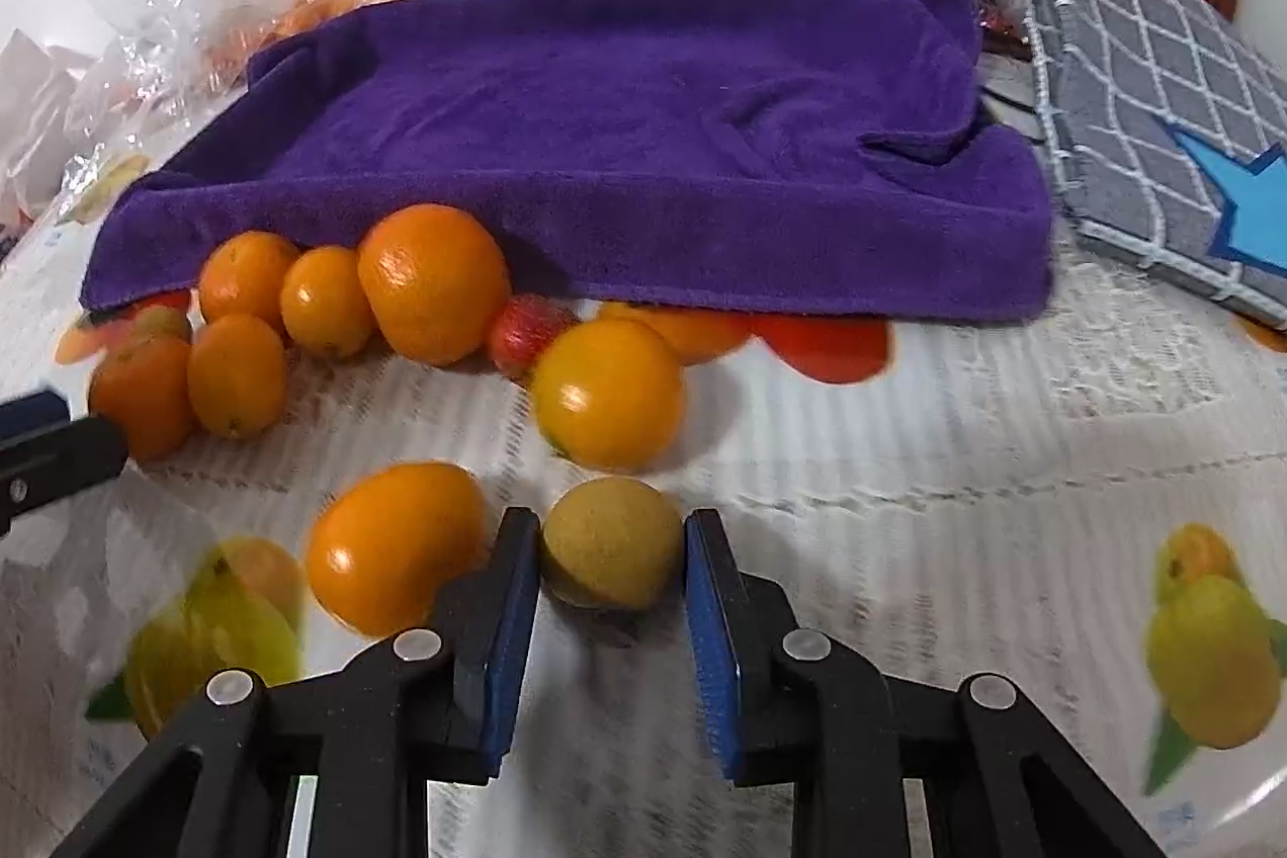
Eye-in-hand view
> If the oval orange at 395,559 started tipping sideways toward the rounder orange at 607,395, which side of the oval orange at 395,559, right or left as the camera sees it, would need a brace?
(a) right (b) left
a
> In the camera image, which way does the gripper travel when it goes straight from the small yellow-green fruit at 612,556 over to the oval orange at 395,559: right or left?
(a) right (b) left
b
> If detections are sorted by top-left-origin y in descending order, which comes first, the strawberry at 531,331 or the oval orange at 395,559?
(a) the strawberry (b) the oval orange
b
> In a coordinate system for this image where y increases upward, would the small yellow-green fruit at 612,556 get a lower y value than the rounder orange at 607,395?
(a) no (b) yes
b
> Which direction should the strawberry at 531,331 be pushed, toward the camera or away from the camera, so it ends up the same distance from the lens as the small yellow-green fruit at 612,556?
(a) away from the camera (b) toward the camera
b
